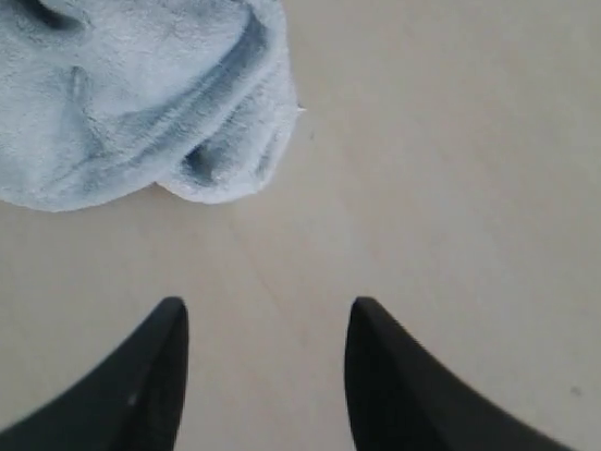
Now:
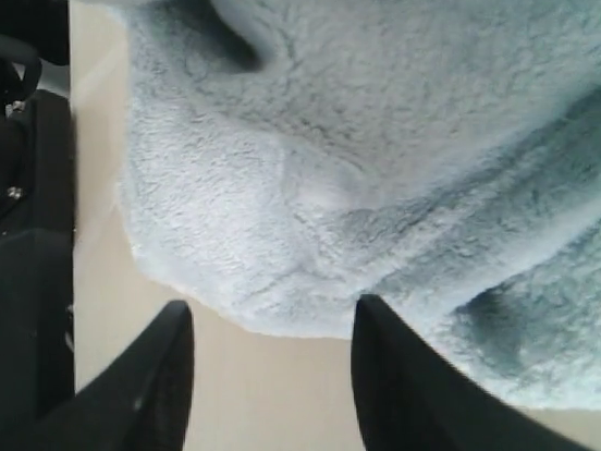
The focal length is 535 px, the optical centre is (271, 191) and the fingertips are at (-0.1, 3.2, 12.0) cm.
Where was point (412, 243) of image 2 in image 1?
[158, 128]
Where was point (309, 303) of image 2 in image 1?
[98, 177]
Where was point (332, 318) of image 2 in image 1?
[117, 179]
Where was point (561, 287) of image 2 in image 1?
[225, 140]
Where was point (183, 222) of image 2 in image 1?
[4, 131]
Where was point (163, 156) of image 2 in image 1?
out of view
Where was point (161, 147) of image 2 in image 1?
out of view
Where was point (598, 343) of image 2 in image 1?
[240, 160]
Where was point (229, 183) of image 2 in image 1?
[37, 102]
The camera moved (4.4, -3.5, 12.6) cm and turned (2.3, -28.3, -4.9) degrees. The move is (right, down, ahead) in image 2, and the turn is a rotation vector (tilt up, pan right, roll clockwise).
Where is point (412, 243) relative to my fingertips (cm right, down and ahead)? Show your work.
In image 1: (158, 128)
Lens distortion: small
With the camera's turn undone = (158, 128) rotated by (-2.3, 28.3, 4.9) degrees = (433, 151)
Parallax in y = 151 - 243 = -92 px
Pixels from centre = 151 - 191 = -40 px
Depth = (focal length × move down - pixels from centre × move ahead) / parallax = (535 × (-3.5) - (-40) × 12.6) / (-92) = (-1872.5 - (-504)) / (-92) = -1368.5 / (-92) = 14.9 cm
Right of the camera = (x - centre x) × depth / focal length = (412 - 271) × 14.9 / 535 = 3.9 cm
Down from the camera = (y - centre y) × depth / focal length = (243 - 191) × 14.9 / 535 = 1.4 cm
From the fingertips = (right, down, depth) - fingertips = (3.9, 1.4, 14.9) - (-0.1, 3.2, 12.0) = (4.0, -1.8, 2.9) cm
Between the fingers? no
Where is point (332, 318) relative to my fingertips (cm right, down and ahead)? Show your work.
In image 1: (117, 179)
Lens distortion: small
With the camera's turn undone = (117, 179) rotated by (-2.3, 28.3, 4.9) degrees = (387, 199)
Parallax in y = 199 - 318 = -119 px
Pixels from centre = 199 - 191 = 8 px
Depth = (focal length × move down - pixels from centre × move ahead) / parallax = (535 × (-3.5) - 8 × 12.6) / (-119) = (-1872.5 - 100.8) / (-119) = -1973.3 / (-119) = 16.6 cm
Right of the camera = (x - centre x) × depth / focal length = (332 - 271) × 16.6 / 535 = 1.9 cm
Down from the camera = (y - centre y) × depth / focal length = (318 - 191) × 16.6 / 535 = 3.9 cm
From the fingertips = (right, down, depth) - fingertips = (1.9, 3.9, 16.6) - (-0.1, 3.2, 12.0) = (2.0, 0.7, 4.6) cm
Between the fingers? no
